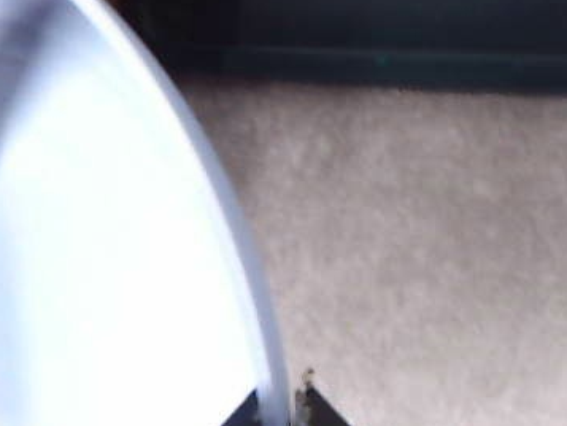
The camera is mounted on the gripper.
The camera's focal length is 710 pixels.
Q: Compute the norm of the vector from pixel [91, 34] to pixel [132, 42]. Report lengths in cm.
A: About 3.2 centimeters.
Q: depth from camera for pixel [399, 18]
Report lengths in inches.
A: About 10.5 inches.
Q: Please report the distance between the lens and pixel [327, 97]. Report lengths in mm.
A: About 282 millimeters.
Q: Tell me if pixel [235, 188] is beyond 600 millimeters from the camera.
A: No.
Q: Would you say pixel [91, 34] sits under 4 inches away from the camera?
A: No.
